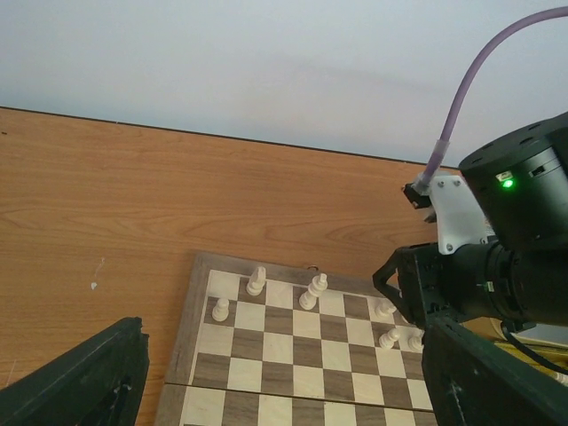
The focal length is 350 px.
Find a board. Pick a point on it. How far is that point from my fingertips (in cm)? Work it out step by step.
Where the fingertips would meet: pixel (286, 341), depth: about 9.5 cm
Board: pixel (280, 363), depth: about 33.4 cm
Forward = object depth - fingertip depth = 33.4 - 9.5 = 23.9 cm
Right of the fingertips: about -0.2 cm
Down from the fingertips: about 11.0 cm
Total distance = sqrt(forward^2 + right^2 + down^2) = sqrt(23.9^2 + (-0.2)^2 + 11.0^2) = 26.3 cm
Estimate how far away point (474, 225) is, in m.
0.29
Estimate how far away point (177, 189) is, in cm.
48.3
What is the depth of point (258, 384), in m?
0.32
